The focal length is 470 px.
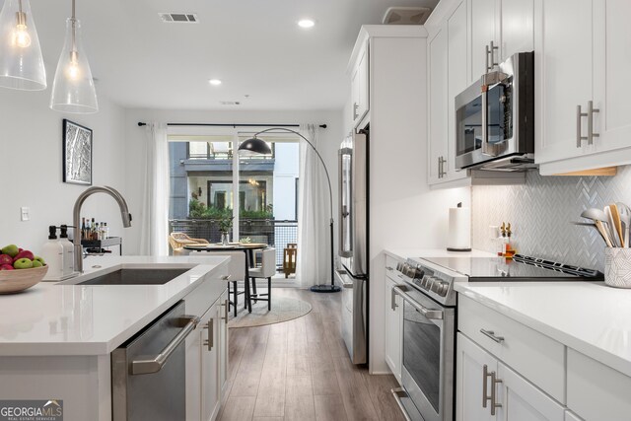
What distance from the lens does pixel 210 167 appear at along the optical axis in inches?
280

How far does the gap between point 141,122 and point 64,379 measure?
631 cm

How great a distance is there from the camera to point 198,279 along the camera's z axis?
1879 mm

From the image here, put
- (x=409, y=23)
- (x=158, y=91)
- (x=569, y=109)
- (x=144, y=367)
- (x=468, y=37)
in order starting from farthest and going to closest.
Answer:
(x=158, y=91)
(x=409, y=23)
(x=468, y=37)
(x=569, y=109)
(x=144, y=367)

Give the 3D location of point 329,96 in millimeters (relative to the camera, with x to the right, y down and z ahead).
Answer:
(185, -1481, 6023)

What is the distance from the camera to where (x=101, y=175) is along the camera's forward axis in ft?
20.1

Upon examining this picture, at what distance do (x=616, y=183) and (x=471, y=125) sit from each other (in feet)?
2.43

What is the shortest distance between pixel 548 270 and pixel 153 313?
173 cm

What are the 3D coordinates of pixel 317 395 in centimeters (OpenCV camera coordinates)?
(2, 117, 294)

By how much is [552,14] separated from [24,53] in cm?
185

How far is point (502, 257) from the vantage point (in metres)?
2.69

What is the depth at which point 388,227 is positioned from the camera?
3264mm

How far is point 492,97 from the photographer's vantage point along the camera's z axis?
210 centimetres

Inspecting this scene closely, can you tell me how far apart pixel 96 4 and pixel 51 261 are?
2.34 m

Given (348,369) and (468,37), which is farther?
(348,369)

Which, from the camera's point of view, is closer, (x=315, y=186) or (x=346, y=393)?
(x=346, y=393)

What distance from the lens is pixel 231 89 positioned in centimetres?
567

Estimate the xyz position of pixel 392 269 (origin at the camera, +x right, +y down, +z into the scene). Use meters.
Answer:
(0.50, 0.38, 3.01)

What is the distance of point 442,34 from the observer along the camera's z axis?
292 cm

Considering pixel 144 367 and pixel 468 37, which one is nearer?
pixel 144 367

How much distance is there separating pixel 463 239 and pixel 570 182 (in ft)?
3.39

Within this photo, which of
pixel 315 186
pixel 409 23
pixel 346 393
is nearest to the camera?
pixel 346 393

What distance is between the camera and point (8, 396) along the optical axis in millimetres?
1014
